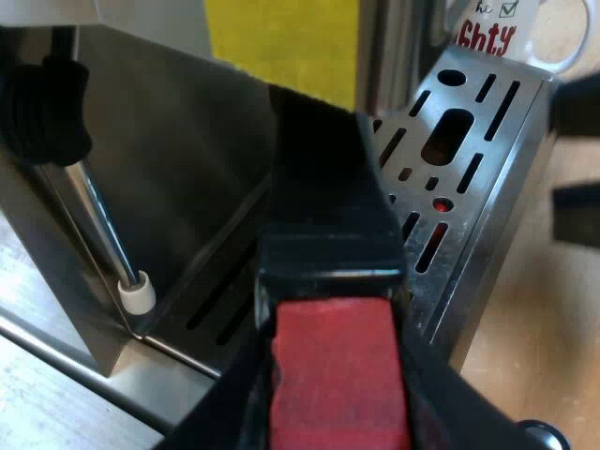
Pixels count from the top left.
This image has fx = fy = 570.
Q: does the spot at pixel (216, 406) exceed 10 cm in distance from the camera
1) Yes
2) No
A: 2
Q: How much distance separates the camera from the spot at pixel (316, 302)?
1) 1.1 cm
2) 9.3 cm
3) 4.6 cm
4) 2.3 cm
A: 2
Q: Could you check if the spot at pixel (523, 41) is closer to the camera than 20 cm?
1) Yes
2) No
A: 2
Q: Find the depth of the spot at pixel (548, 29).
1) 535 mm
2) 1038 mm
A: 1
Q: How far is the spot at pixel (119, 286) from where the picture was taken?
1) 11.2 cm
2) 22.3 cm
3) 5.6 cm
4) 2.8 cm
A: 2
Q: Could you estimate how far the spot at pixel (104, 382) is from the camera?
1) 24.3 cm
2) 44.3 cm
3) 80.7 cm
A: 1
